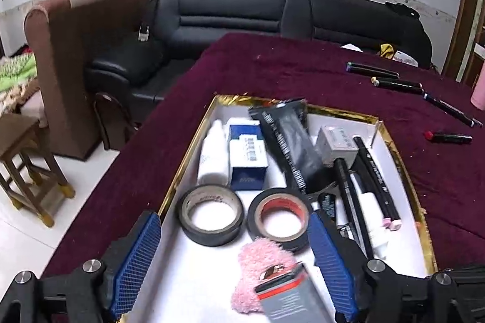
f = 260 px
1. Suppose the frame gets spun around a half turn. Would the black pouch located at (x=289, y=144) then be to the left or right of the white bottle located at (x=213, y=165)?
left
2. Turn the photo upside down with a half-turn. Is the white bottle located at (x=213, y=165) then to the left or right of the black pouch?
right
